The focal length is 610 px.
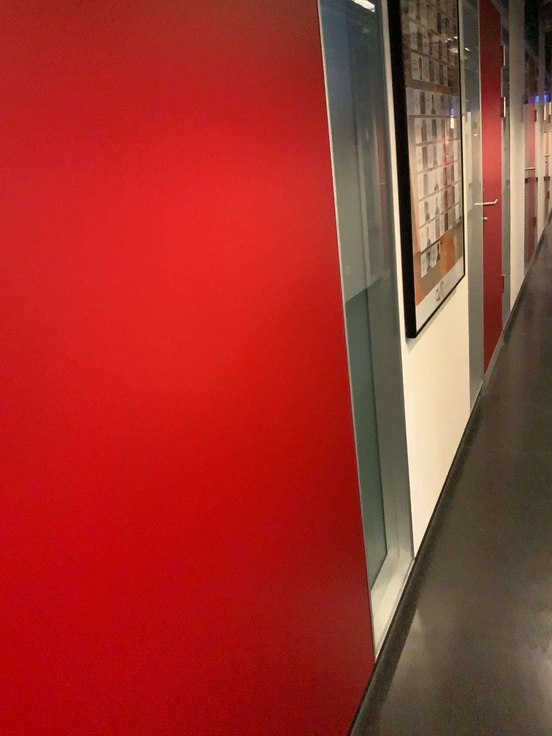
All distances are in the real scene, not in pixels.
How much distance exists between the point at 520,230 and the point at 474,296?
1.84m

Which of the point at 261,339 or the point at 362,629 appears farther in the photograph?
the point at 362,629

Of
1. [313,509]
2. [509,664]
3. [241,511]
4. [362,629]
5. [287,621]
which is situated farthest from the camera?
[509,664]

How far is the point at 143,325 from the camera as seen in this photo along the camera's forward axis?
2.45 feet

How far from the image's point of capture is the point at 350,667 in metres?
1.47

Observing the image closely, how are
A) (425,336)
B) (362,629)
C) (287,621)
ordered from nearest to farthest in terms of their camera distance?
(287,621) → (362,629) → (425,336)

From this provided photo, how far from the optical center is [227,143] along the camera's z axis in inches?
35.8

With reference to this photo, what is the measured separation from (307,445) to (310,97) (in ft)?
2.23

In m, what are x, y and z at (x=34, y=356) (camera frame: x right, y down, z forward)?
(-0.23, 0.00, 0.60)

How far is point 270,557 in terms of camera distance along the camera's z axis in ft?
3.55

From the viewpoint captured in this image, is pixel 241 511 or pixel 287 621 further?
pixel 287 621

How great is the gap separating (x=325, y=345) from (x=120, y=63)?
2.41 feet

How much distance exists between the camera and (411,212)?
182cm

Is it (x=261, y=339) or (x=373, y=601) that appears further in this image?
(x=373, y=601)

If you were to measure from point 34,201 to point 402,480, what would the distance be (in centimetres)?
159

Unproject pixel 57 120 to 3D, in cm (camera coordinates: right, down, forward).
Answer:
(-22, -24, 61)

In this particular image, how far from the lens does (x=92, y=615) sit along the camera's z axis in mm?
675

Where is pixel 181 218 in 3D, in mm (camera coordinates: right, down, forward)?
(-123, -186, 810)

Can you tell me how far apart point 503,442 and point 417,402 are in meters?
1.18

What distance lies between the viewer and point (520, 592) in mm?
1964

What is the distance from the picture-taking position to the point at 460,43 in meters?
2.56

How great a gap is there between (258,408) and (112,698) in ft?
1.56

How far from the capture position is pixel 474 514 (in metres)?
2.43
